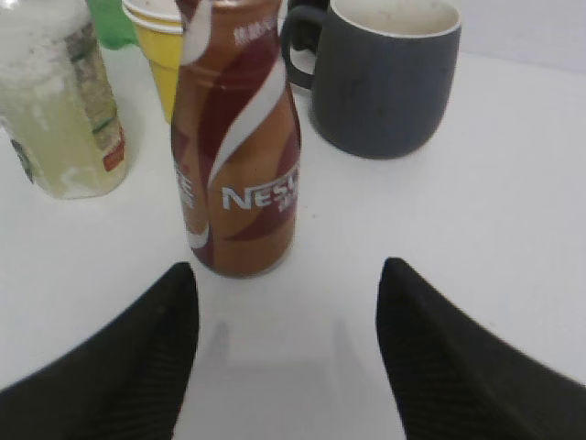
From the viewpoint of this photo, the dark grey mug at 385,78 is 252 millimetres away.
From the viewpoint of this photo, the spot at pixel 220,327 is 206 millimetres away.
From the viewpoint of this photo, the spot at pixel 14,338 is 196 millimetres away.
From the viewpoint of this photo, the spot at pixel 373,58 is 247 millimetres away.
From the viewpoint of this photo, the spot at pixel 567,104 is 355 millimetres away.
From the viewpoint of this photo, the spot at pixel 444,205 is 268 millimetres away.
